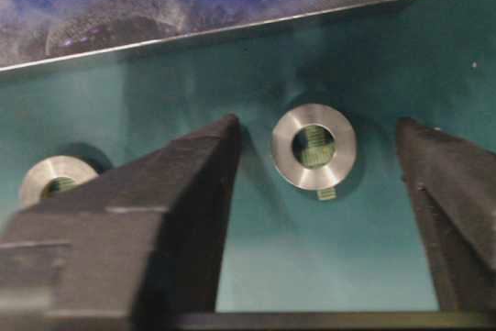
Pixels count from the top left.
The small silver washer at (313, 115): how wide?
2.4 centimeters.
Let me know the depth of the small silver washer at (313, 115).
16.6 centimeters.
